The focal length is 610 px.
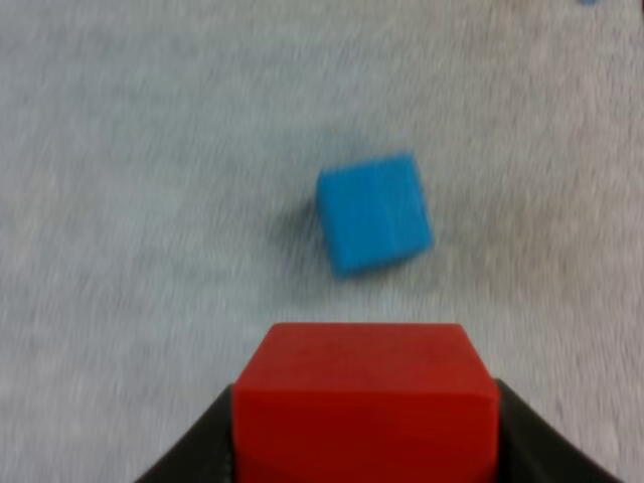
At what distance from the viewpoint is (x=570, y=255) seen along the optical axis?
29.6 centimetres

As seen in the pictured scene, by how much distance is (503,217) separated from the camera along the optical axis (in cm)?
29.6

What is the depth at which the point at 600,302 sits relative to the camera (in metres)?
0.29

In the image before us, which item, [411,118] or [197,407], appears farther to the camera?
[411,118]

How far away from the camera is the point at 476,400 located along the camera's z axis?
0.09 metres

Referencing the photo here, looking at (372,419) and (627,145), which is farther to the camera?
(627,145)

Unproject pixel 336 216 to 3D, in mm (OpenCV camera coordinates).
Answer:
(3, -14, 248)

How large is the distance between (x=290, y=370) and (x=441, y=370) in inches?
0.93

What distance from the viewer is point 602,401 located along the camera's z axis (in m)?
0.29

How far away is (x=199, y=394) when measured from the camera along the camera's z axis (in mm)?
272

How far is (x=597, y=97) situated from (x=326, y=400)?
27.9cm

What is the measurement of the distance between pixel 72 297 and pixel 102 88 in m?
0.10

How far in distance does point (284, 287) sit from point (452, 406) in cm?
19.9

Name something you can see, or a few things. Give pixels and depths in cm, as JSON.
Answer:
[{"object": "red cube", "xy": [365, 396], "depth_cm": 8.7}, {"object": "tilted blue cube", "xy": [373, 212], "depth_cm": 24.8}]

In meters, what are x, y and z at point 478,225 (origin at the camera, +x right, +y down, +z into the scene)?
(0.072, -0.012, 0.295)

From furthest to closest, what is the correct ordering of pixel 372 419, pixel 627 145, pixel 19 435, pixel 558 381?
pixel 627 145
pixel 558 381
pixel 19 435
pixel 372 419

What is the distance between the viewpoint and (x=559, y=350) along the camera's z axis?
28.9 centimetres

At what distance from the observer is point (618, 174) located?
1.000 feet
